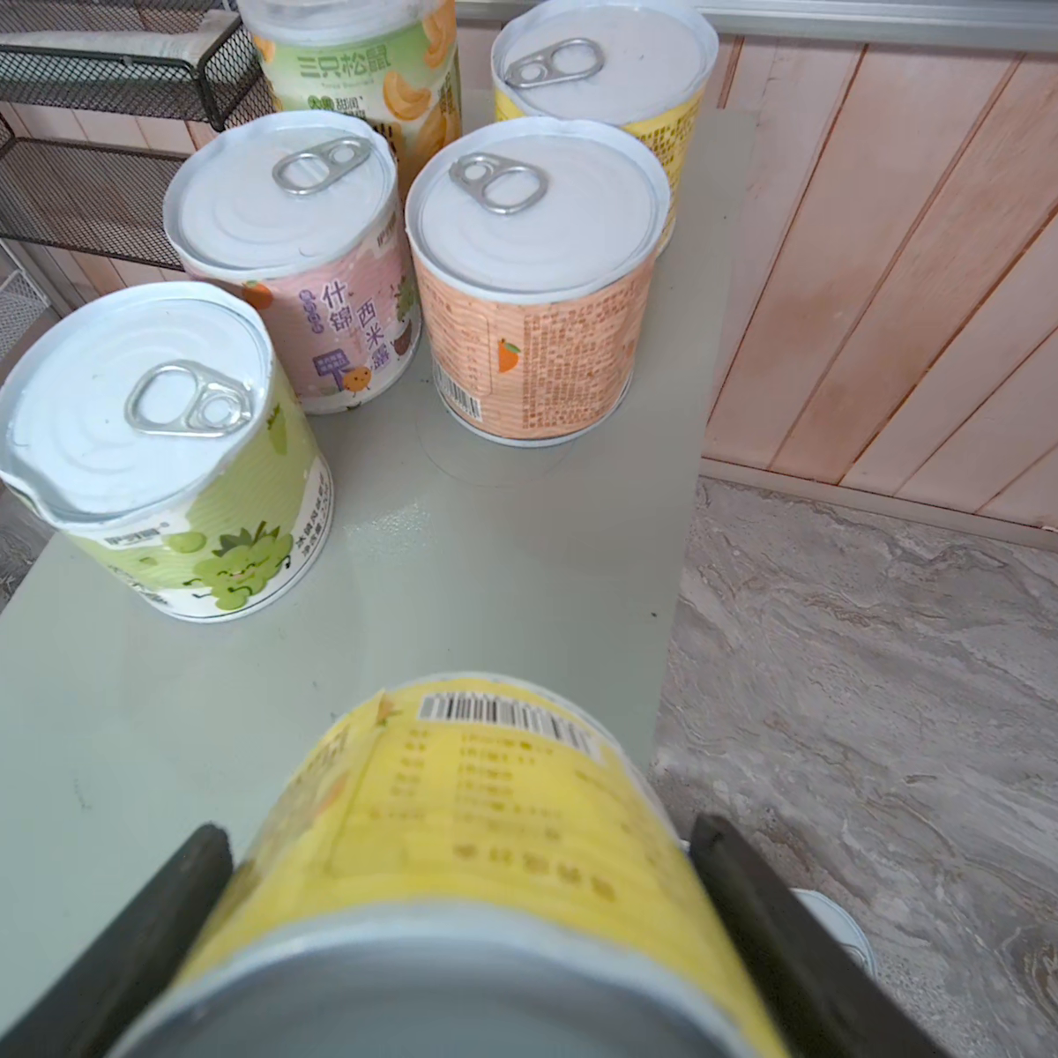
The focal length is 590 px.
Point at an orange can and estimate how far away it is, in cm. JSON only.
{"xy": [533, 302], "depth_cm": 15.5}
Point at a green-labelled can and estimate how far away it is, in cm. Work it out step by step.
Pixel: (163, 448)
Opposite edges: (87, 552), (272, 344)
Size in pixels = √((272 - 87)² + (552 - 344)²) = 278 px
Real size ≈ 6.7 cm
Depth = focal length · real size / size in pixels = 590 · 6.7 / 278 = 14.2 cm
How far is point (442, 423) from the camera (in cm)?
21.7
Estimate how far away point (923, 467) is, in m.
0.547
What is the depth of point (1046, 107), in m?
0.328
